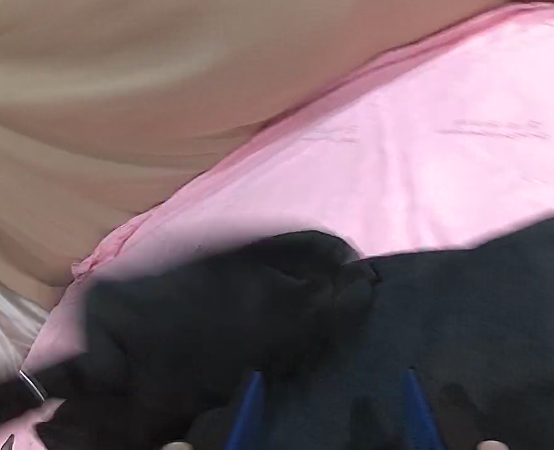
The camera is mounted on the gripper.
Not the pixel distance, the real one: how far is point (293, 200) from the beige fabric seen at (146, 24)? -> 27.7cm or so.
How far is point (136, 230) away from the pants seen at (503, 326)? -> approx 67.1cm
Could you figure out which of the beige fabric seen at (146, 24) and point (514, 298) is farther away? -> The beige fabric seen at (146, 24), by depth.
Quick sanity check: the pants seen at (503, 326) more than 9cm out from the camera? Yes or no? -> yes
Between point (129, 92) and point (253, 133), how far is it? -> It comes to 19.5cm.
